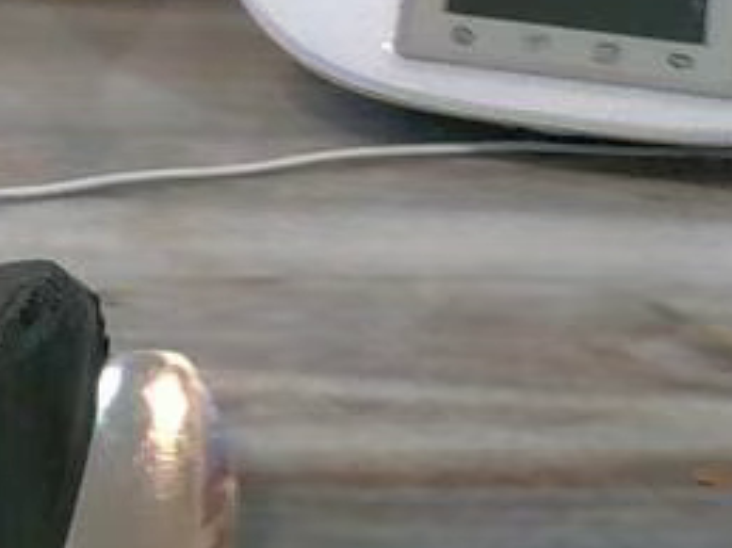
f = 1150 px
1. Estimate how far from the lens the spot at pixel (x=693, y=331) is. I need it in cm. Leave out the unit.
31.9
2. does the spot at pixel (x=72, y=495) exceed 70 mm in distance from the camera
Yes
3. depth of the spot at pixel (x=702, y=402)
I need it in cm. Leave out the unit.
28.7
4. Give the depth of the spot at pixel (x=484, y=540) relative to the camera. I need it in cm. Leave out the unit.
23.4
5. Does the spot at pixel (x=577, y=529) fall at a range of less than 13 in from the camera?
Yes
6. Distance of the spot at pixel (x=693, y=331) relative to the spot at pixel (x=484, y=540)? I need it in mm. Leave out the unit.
114
